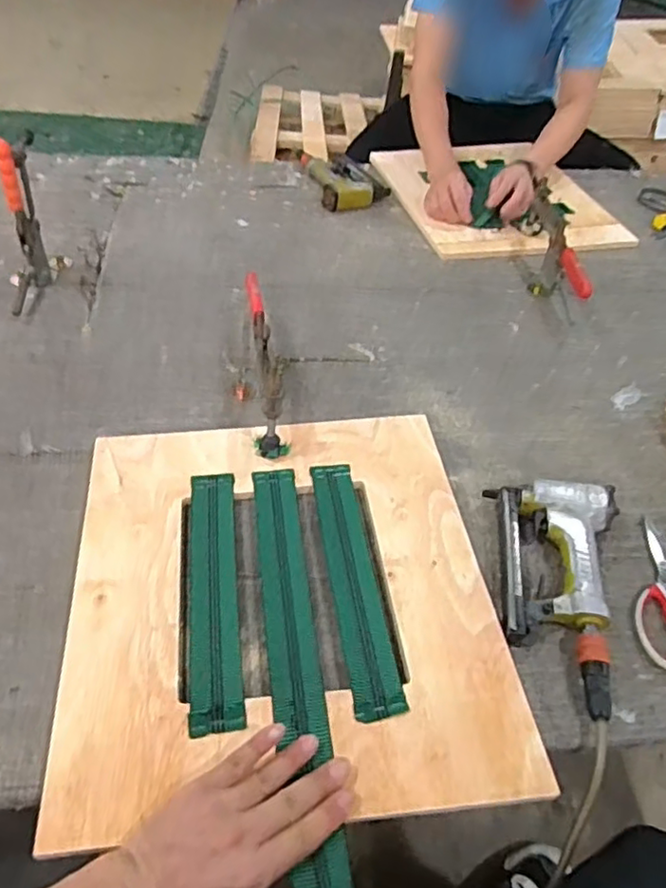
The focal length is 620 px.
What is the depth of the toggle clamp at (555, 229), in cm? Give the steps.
Edge pixels: (545, 179), (542, 295)
Actual span ≈ 19.5 cm
Span in the image = √((545 - 542)² + (295 - 179)²) = 116 px
Distance = focal length × actual span / span in the image = 620 × 19.5 / 116 = 104.2 cm
